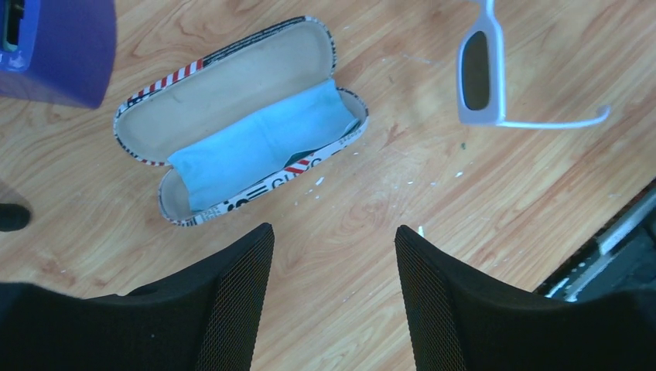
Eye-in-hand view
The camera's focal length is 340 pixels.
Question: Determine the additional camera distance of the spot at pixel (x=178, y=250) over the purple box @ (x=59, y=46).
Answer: Just about 6.4 centimetres.

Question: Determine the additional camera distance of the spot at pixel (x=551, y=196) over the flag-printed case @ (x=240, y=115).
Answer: Just about 6.2 centimetres.

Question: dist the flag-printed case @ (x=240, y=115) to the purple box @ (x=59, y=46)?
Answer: roughly 11.2 centimetres

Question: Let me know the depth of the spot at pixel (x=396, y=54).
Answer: 28.3 centimetres, roughly.

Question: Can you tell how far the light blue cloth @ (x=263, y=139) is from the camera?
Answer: Close to 25.2 centimetres.

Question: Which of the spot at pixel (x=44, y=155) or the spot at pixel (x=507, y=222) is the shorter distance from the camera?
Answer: The spot at pixel (x=44, y=155), I think.

